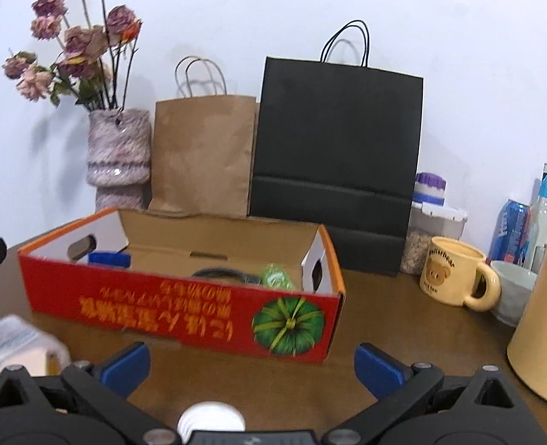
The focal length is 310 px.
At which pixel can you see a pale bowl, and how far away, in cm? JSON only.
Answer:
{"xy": [512, 284], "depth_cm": 33.4}

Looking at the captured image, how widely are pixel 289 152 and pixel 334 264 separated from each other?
238 mm

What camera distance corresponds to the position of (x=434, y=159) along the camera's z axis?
0.55 metres

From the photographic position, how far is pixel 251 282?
15.01 inches

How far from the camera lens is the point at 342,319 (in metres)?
0.34

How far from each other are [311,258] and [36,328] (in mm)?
352

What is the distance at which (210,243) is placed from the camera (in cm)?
47.3

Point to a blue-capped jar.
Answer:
(109,259)

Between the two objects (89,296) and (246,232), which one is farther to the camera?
(246,232)

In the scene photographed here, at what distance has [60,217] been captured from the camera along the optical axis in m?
0.71

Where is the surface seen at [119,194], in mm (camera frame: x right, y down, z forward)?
(-293, -62, 551)

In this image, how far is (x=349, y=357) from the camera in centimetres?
27.0

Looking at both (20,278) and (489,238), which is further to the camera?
(489,238)

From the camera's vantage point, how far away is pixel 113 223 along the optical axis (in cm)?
45.0

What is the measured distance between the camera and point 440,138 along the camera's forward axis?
1.768 feet

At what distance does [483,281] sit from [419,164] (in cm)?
25.8

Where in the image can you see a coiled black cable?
(225, 275)

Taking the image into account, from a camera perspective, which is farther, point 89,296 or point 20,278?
point 20,278

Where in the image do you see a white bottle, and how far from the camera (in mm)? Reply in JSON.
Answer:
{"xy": [13, 346], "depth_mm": 154}

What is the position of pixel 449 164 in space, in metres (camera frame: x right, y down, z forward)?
(0.347, -0.126, 0.546)

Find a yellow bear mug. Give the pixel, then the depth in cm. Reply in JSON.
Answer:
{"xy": [453, 271], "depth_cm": 39.1}

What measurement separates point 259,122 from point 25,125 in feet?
2.38

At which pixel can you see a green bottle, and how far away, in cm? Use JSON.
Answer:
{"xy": [276, 277], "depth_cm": 35.5}
